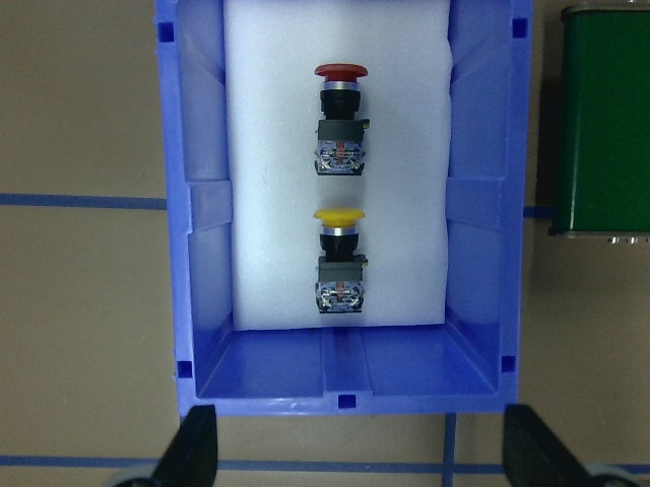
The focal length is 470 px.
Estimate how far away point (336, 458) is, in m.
0.433
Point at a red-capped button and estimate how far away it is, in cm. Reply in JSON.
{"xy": [337, 71], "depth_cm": 32.8}
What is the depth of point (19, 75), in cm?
38.5
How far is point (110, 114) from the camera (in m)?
0.390
